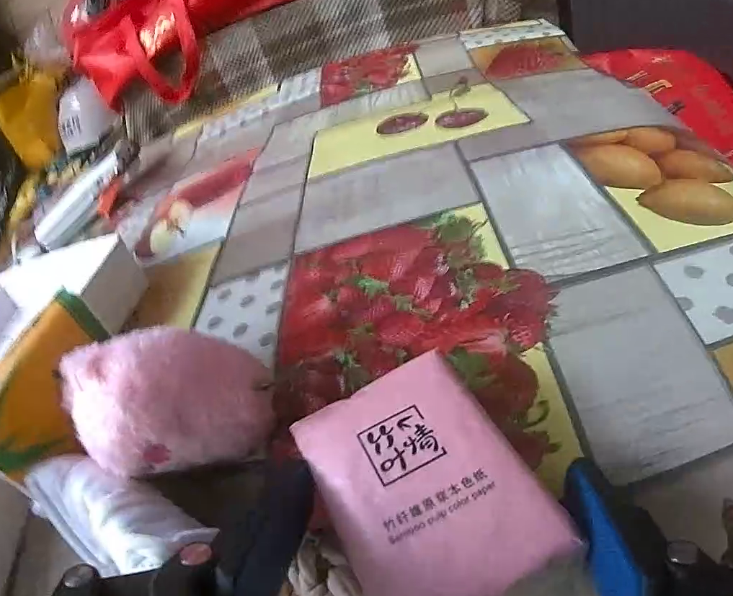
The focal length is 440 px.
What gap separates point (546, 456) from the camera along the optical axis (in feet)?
0.391

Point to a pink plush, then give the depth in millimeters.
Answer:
[163, 395], 113 millimeters

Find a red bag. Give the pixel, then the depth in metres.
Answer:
[696, 107], 0.428 metres

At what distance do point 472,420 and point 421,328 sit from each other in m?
0.068

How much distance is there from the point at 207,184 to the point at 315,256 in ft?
0.689

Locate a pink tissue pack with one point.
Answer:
(429, 496)

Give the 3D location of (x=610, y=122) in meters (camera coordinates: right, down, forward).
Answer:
(0.159, -0.126, 0.253)

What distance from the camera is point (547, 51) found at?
15.48 inches

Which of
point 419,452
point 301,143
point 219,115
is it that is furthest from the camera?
point 219,115

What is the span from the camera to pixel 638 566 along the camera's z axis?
6.0 centimetres

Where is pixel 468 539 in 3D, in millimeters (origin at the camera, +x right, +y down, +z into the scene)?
(22, 54, 88)

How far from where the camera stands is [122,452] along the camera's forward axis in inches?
4.36

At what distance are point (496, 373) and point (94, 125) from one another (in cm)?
98.6

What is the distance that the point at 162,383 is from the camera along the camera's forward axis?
4.50 inches

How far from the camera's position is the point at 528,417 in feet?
0.428

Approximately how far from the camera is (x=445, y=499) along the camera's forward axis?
3.78 inches

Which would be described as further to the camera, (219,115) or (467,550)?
(219,115)

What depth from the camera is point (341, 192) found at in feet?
0.921

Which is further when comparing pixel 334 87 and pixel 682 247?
pixel 334 87

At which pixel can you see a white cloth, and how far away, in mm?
(112, 517), 104 mm

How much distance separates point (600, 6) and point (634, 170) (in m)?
0.548
